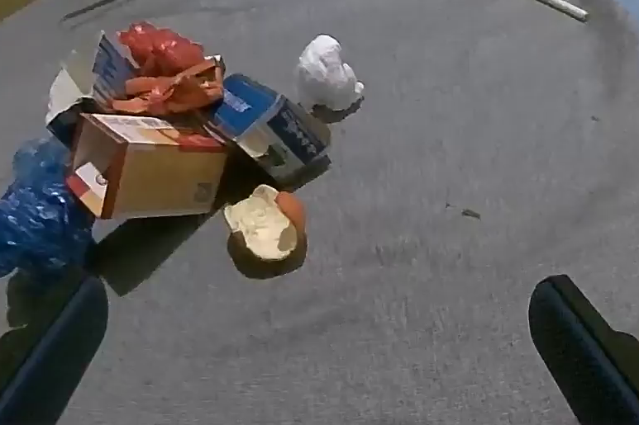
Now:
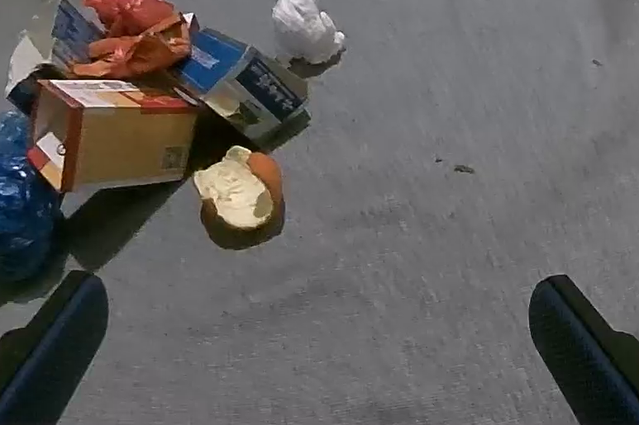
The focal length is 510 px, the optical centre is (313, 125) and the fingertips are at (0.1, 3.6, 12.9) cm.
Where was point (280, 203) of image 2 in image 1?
[303, 239]
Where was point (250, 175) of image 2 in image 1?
[276, 212]
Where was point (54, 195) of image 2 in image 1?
[91, 221]
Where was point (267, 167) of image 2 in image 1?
[293, 206]
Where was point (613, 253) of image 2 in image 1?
[602, 292]
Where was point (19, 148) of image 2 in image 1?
[54, 174]
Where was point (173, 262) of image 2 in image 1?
[201, 288]
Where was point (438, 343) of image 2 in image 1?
[442, 367]
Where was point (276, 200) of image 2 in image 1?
[300, 235]
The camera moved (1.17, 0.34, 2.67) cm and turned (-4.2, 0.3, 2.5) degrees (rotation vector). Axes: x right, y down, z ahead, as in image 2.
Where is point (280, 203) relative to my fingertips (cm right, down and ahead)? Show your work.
In image 1: (303, 239)
Lens distortion: small
Without the rotation = (303, 239) rotated by (4.2, -0.3, -2.5) degrees = (305, 201)
Disparity in x = 305 - 280 = 25 px
Pixels from centre = 305 - 313 = -8 px
Depth = (focal length * move right - pixels from centre * move ahead) / disparity = (510 * 1.17 - (-8) * 2.67) / 25 = (596.7 - (-21.36)) / 25 = 618.06 / 25 = 24.7 cm
Right of the camera = (x - centre x) * depth / focal length = (280 - 313) * 24.7 / 510 = -1.6 cm
Down from the camera = (y - centre y) * depth / focal length = (203 - 125) * 24.7 / 510 = 3.8 cm
From the fingertips = (right, down, depth) - fingertips = (-1.6, 3.8, 24.7) - (0.1, 3.6, 12.9) = (-1.7, 0.2, 11.8) cm
Between the fingers? no
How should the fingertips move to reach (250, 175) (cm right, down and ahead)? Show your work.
In image 1: (276, 212)
Lens distortion: small
Without the rotation = (276, 212) rotated by (4.2, -0.3, -2.5) degrees = (277, 176)
Disparity in x = 277 - 250 = 27 px
Pixels from centre = 277 - 313 = -36 px
Depth = (focal length * move right - pixels from centre * move ahead) / disparity = (510 * 1.17 - (-36) * 2.67) / 27 = (596.7 - (-96.12)) / 27 = 692.82 / 27 = 25.7 cm
Right of the camera = (x - centre x) * depth / focal length = (250 - 313) * 25.7 / 510 = -3.2 cm
Down from the camera = (y - centre y) * depth / focal length = (175 - 125) * 25.7 / 510 = 2.5 cm
From the fingertips = (right, down, depth) - fingertips = (-3.2, 2.5, 25.7) - (0.1, 3.6, 12.9) = (-3.3, -1.1, 12.8) cm
Between the fingers? no
